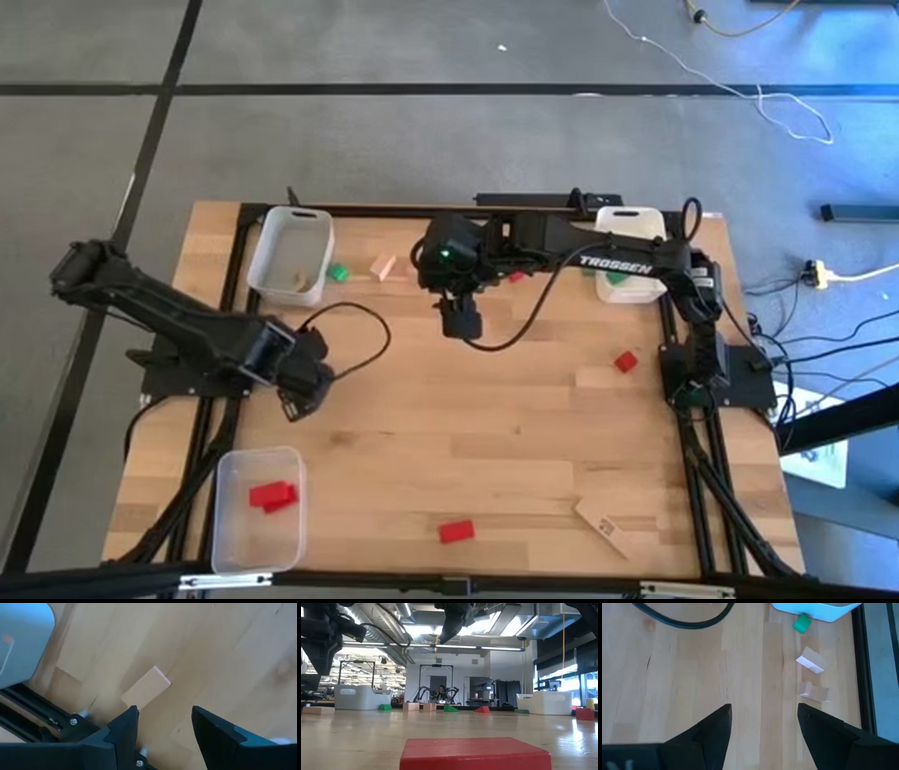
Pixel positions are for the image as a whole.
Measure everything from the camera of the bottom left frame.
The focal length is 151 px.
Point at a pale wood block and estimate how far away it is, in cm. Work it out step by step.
Pixel: (146, 693)
Edges: (128, 706), (163, 674)
Apparent size = sqrt((163 - 128)^2 + (706 - 674)^2) = 47 px
True size ≈ 6.5 cm
Distance from the camera = focal length * true size / apparent size = 151 * 6.5 / 47 = 20.9 cm
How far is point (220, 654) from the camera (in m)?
0.176
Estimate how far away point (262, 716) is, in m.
0.188
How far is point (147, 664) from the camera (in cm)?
19.2
